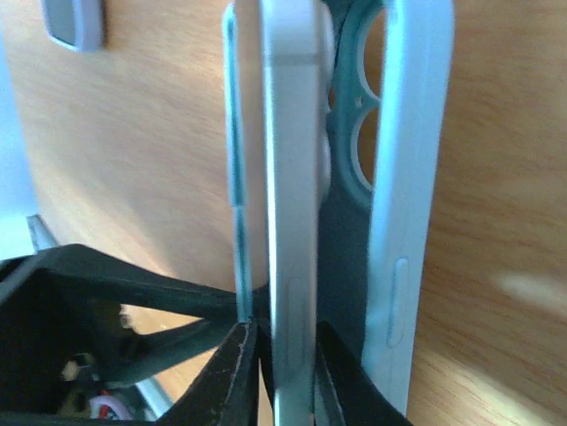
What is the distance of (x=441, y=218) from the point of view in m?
0.09

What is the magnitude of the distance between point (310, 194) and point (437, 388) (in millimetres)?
70

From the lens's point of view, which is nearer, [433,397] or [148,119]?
[433,397]

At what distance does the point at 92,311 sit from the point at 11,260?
43mm

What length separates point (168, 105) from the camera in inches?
6.67

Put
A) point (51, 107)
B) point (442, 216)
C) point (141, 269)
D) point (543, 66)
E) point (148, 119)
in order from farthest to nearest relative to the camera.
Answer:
point (51, 107), point (148, 119), point (141, 269), point (442, 216), point (543, 66)

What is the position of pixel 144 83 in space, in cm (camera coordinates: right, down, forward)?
(-6.7, -6.2, 18.2)

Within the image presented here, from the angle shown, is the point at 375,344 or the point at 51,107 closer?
the point at 375,344

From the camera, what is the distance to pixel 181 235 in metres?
0.19

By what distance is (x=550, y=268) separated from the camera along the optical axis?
0.07 metres

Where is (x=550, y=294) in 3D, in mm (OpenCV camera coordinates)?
(51, 16, 73)

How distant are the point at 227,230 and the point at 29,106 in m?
0.37

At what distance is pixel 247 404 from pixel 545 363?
0.197 feet

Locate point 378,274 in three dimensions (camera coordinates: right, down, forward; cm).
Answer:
(1.7, 1.1, 6.8)

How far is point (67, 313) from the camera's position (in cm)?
15.1

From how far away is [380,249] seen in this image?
0.07 meters

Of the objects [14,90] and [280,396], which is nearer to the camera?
[280,396]

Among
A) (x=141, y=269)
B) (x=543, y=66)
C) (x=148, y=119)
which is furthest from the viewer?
(x=148, y=119)

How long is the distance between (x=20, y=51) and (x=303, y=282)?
0.45 m

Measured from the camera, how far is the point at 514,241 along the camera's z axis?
0.248ft

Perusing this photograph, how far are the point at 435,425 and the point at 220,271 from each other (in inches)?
4.02

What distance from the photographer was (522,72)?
2.65 inches

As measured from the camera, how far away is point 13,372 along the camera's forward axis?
4.97 inches
